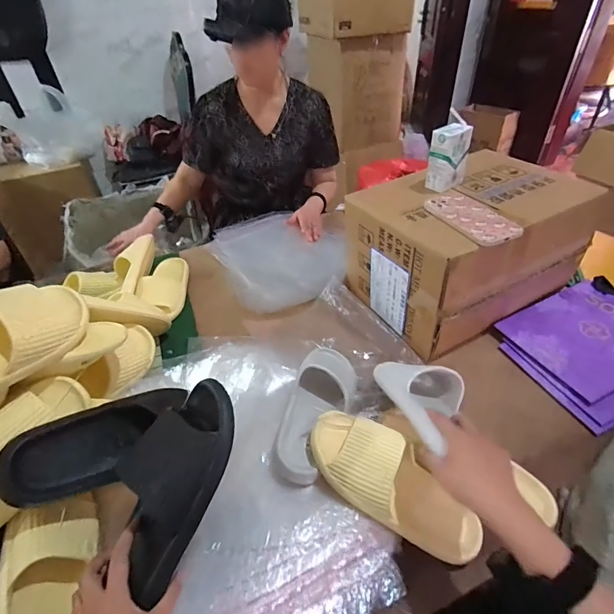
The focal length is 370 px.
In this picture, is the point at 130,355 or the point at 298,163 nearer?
the point at 130,355

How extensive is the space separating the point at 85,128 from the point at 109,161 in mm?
209

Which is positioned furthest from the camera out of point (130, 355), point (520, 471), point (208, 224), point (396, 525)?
point (208, 224)

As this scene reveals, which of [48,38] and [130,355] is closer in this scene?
[130,355]

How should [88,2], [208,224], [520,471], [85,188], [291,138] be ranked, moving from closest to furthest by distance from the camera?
1. [520,471]
2. [291,138]
3. [208,224]
4. [88,2]
5. [85,188]

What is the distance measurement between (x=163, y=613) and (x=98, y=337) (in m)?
0.345

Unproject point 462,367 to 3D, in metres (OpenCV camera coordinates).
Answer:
(0.283, 0.111, 0.668)

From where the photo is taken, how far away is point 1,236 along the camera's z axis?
1128 mm

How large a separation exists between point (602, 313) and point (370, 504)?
1.876 feet

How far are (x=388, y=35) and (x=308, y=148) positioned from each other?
926mm

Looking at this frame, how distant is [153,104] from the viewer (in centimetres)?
202.8

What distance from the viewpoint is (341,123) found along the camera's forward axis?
6.145 feet

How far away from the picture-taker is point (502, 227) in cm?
57.0

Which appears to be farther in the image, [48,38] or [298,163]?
[48,38]

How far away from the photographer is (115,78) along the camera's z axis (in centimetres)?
187.0

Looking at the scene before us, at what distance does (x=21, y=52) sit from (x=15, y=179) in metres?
0.584

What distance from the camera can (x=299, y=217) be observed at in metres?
1.050

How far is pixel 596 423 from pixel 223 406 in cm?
57.0

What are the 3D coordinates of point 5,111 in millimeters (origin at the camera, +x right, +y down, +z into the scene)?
(-1475, -955, 1796)

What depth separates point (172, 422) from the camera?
0.417m

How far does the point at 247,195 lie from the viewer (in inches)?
47.15

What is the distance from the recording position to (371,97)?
1.729 meters

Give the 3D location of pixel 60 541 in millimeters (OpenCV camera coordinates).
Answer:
(-285, 271, 425)
